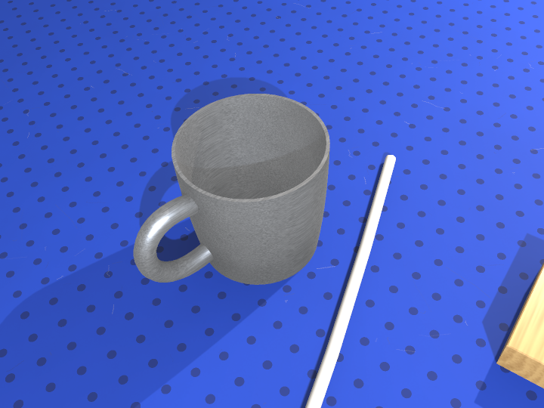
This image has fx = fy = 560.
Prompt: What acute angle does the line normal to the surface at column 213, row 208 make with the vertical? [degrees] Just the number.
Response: 89

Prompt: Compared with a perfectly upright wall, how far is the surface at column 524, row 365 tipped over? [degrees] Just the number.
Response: 0

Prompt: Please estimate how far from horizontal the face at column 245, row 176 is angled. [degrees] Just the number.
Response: 84

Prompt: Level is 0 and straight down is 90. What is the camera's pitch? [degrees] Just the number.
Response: 49

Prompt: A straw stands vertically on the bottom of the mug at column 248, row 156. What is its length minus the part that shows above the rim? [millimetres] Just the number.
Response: 64

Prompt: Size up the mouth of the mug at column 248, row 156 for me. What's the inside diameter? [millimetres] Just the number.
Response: 69

